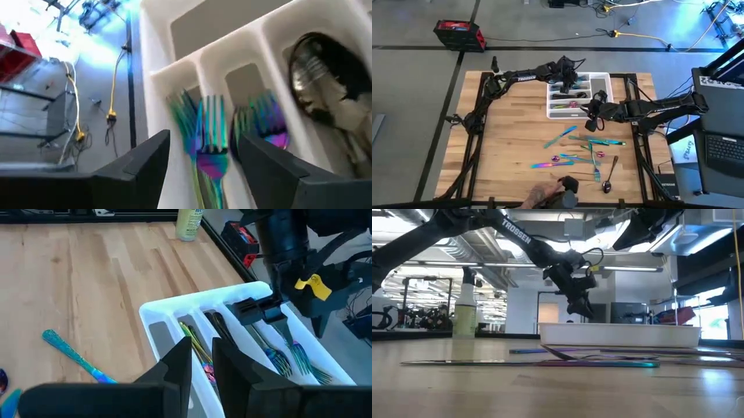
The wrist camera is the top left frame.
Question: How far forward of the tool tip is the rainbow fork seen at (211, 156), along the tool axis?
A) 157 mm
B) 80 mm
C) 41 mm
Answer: C)

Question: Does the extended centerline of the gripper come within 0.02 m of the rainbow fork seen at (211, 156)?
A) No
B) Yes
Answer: A)

